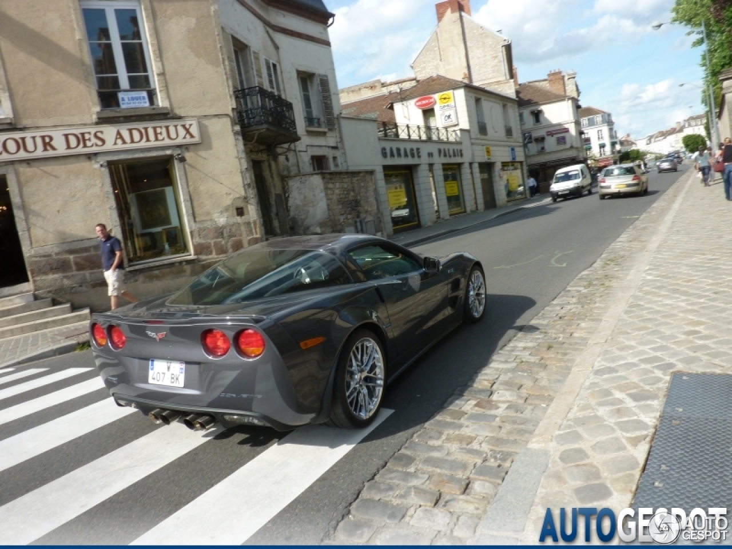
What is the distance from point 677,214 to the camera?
13.9 m

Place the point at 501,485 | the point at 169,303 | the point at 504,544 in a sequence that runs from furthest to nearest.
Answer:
the point at 169,303 → the point at 501,485 → the point at 504,544

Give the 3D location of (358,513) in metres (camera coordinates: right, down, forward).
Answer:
(-0.04, 1.19, 2.77)

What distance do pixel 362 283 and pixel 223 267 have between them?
114cm

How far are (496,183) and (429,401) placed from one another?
3411 centimetres

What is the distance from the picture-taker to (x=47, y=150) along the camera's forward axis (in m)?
11.6

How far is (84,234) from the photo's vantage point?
11953 millimetres

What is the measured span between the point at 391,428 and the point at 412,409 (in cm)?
33

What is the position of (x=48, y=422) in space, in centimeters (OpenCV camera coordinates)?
(-265, 124, 463)

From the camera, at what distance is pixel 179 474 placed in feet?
11.1

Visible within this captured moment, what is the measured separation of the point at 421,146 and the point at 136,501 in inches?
1022

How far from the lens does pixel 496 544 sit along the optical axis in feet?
7.88

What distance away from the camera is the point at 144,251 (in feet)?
43.1

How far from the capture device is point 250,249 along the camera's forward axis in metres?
4.72

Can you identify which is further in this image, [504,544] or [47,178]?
[47,178]

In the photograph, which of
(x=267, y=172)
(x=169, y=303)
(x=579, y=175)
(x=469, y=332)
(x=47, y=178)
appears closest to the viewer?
(x=169, y=303)

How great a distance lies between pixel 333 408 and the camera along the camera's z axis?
352 cm

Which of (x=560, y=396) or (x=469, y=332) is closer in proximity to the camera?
(x=560, y=396)

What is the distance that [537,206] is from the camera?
2973cm

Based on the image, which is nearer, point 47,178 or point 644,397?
point 644,397

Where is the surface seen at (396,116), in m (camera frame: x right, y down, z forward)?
(1.92, -9.90, 34.66)

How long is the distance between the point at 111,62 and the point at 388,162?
1381 centimetres

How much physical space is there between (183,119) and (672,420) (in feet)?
40.5
